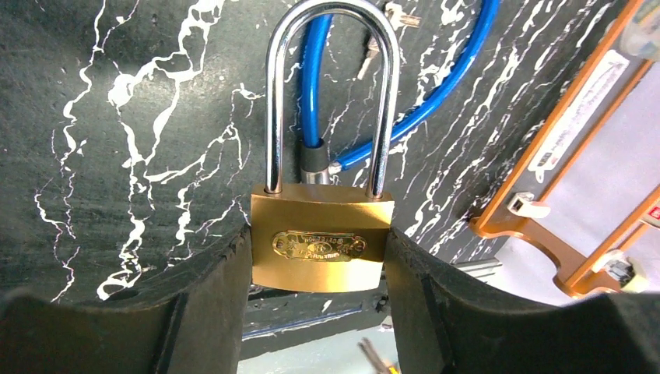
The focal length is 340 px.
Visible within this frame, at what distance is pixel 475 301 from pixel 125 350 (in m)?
0.065

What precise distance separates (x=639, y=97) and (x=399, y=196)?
1.766ft

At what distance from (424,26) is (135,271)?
312mm

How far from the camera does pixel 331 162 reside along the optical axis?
0.312m

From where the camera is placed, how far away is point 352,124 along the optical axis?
0.978 ft

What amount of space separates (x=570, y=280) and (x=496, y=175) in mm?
175

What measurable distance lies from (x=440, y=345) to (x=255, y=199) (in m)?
0.082

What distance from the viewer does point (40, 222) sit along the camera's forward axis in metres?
0.213

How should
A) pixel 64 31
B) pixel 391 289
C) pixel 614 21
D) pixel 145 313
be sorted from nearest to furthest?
pixel 145 313 → pixel 391 289 → pixel 64 31 → pixel 614 21

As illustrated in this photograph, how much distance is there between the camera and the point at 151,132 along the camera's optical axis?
0.215 m

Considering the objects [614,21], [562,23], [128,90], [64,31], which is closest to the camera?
[64,31]

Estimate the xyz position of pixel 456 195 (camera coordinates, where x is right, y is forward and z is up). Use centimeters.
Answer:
(19.0, 48.2, -0.7)

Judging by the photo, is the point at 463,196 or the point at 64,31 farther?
the point at 463,196

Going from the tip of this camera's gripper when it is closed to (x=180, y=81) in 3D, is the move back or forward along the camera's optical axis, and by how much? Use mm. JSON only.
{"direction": "forward", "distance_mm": 56}

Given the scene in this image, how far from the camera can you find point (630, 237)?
50.7cm

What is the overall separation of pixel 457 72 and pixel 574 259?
1.324 feet

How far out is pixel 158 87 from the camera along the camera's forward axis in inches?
7.93

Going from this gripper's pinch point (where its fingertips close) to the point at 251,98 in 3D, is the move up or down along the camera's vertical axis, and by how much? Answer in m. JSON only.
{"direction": "up", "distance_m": 0.082}

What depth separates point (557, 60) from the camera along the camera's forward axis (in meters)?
0.405

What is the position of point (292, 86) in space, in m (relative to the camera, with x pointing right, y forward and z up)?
(-0.023, 0.246, 0.076)

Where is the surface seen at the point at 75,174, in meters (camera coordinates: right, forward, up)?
(-0.154, 0.206, 0.010)

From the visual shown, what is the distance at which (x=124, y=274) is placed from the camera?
0.888ft

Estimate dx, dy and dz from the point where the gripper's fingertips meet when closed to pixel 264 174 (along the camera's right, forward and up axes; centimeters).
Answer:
(-4.7, 13.2, 3.1)

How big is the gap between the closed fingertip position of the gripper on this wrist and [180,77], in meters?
0.133

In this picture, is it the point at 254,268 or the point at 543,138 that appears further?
the point at 543,138

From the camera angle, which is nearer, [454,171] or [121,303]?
[121,303]

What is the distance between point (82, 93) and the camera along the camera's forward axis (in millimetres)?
183
